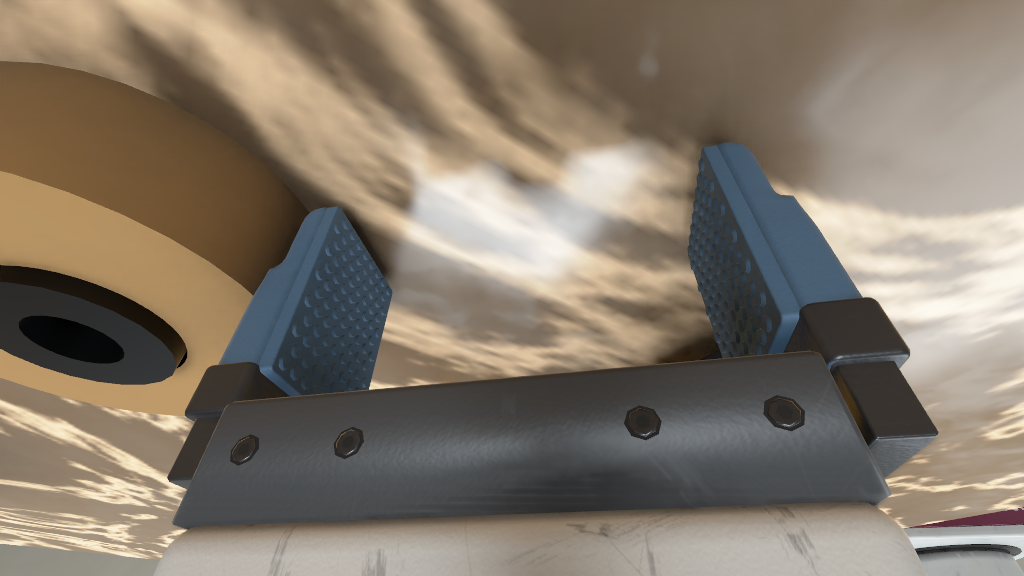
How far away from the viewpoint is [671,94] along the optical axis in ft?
0.339

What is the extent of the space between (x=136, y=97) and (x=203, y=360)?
0.069m

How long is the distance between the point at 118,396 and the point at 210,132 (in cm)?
9.9

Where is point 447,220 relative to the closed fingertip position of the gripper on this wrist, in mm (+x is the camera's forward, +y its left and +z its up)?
(3, 22, 3)

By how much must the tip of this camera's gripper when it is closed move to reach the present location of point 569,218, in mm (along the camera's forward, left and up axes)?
(2, -14, 4)

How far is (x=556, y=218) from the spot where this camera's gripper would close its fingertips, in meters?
0.011

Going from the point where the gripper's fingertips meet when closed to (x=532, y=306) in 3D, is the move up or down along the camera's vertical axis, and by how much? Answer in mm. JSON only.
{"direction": "down", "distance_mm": 23}

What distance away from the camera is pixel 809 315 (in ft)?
0.238

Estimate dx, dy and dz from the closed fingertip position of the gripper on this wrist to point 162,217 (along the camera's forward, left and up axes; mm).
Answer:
(-38, 75, -2)

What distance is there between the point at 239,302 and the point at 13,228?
42 mm

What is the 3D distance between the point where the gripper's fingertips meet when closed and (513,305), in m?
0.041

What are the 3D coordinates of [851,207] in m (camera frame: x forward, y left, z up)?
(0.127, -0.096, 0.023)

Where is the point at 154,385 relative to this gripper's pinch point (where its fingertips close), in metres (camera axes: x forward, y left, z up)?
(0.010, 0.115, -0.047)

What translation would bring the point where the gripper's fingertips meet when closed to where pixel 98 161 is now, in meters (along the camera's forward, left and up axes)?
(-0.041, 0.086, 0.009)

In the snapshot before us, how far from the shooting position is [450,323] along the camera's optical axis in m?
0.173

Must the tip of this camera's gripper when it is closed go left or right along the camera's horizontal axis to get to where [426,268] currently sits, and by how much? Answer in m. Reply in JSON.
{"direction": "left", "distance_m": 0.031}

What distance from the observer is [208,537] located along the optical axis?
0.204 feet

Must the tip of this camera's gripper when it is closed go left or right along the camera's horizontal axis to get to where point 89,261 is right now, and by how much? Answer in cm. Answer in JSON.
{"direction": "left", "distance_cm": 9.5}

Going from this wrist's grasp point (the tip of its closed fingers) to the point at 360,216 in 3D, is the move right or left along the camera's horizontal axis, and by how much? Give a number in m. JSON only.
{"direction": "left", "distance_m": 0.048}

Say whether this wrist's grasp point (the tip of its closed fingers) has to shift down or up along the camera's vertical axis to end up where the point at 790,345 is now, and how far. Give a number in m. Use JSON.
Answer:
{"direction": "down", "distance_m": 0.027}
